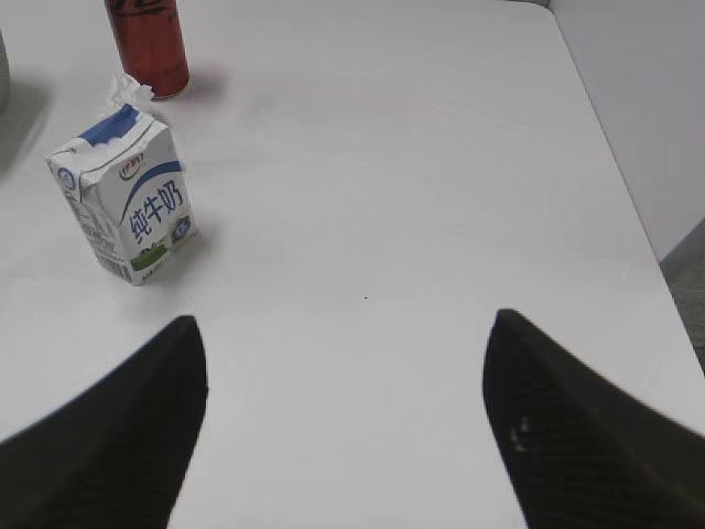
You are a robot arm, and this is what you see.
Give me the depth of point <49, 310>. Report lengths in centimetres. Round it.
Approximately 38 cm.
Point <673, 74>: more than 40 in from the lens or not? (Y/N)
N
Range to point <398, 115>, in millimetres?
About 542 mm from the camera.
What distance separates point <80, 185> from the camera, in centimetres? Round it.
The camera is 32 cm from point <80, 185>.
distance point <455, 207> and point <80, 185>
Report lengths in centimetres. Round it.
About 29 cm, straight-line.
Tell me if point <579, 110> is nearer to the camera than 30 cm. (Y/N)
N
